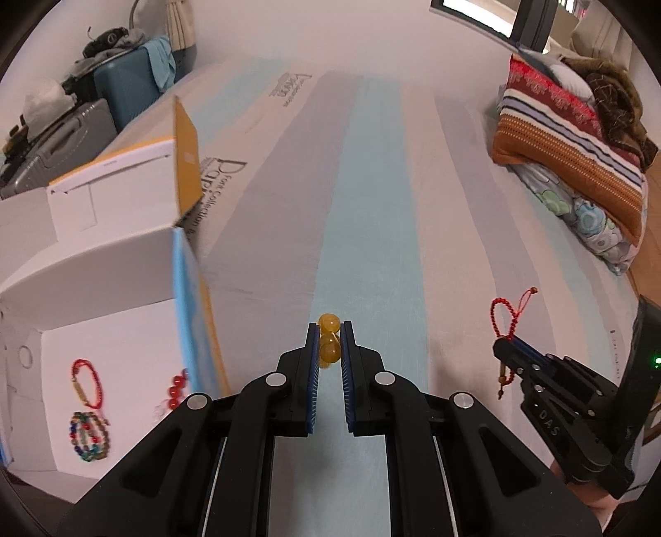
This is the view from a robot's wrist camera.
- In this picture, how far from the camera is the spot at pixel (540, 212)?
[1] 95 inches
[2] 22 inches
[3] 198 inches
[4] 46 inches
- 2
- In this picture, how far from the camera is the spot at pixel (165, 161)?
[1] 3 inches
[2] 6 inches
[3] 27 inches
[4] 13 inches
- 4
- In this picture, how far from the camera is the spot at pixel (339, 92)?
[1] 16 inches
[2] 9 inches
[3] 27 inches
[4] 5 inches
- 3
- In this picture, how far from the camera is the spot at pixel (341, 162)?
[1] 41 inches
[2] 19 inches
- 2
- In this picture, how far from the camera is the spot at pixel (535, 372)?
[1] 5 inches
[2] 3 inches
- 1
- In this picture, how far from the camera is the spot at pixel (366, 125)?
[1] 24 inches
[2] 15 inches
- 1
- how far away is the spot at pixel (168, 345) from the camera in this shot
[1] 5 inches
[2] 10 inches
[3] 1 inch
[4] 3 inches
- 2
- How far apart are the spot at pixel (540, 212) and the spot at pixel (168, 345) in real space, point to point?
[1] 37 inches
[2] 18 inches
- 1
